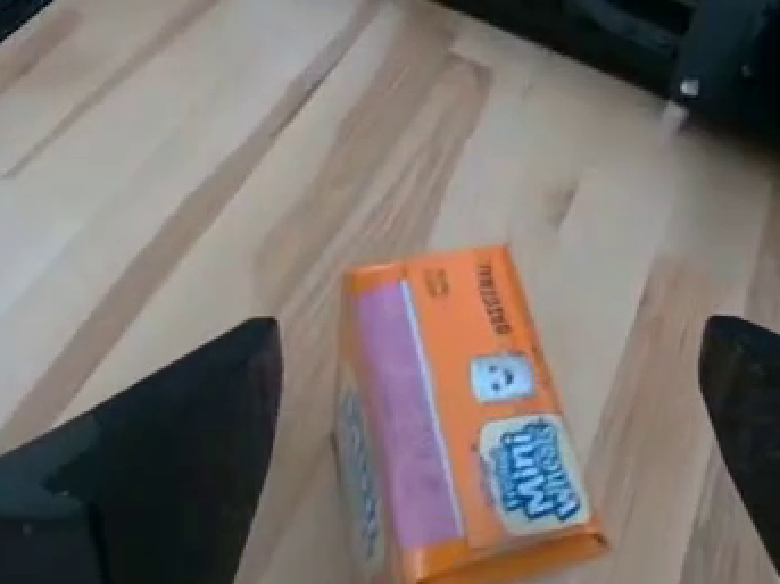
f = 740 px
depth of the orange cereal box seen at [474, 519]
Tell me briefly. Around 13.8cm.
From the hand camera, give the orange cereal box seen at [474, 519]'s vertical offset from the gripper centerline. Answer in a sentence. Nudge it 4.5cm down.
